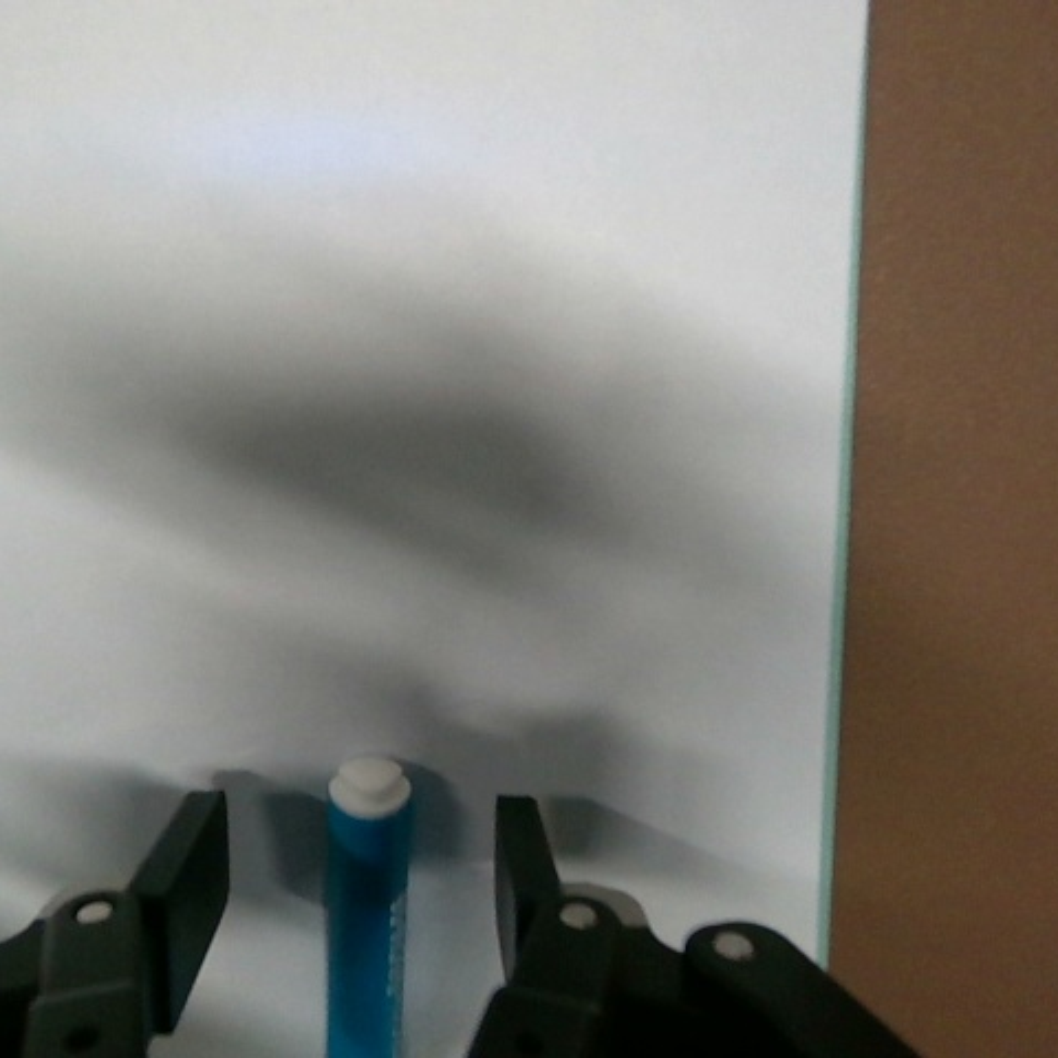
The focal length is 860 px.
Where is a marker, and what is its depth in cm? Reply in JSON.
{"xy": [364, 926], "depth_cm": 16.0}
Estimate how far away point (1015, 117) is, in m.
0.136
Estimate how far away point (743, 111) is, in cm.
13.5
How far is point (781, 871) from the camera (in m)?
0.169
